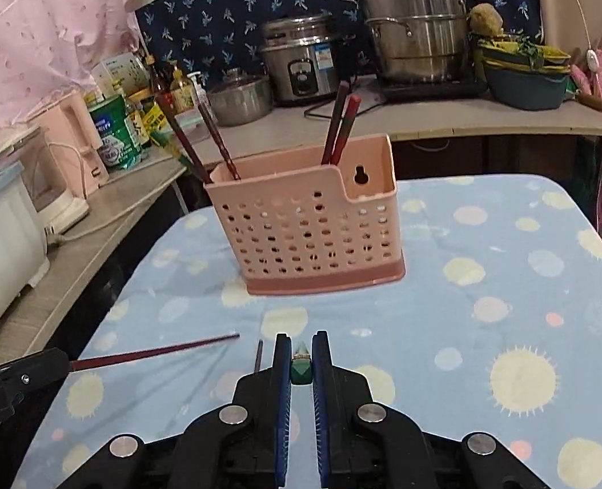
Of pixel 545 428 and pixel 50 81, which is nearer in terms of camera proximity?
pixel 545 428

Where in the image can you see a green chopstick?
[300, 368]

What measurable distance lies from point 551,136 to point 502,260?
23.02 inches

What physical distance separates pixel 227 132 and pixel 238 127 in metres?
0.040

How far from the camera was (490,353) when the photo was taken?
27.0 cm

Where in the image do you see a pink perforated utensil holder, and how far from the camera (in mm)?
(308, 229), 350 mm

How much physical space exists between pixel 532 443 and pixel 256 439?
0.244m

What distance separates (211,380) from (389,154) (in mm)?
285

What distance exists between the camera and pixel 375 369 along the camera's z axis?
294 mm

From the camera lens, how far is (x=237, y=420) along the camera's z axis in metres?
0.074

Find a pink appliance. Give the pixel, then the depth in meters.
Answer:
(69,159), 0.661 meters

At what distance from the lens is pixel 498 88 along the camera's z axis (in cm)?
69.7

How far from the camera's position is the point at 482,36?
2.588 feet

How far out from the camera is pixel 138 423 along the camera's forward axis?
295 mm

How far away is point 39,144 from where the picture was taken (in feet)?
1.865

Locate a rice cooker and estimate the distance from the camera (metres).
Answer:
(300, 59), 0.868 metres

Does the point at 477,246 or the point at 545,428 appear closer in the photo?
the point at 545,428

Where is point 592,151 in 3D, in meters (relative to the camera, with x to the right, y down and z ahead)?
(0.763, -0.255, 0.671)

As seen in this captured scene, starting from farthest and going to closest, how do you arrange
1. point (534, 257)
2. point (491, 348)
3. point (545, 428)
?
point (534, 257) → point (491, 348) → point (545, 428)

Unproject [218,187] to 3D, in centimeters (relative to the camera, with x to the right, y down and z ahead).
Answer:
(-8.0, -5.6, 33.7)

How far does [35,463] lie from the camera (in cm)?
25.8
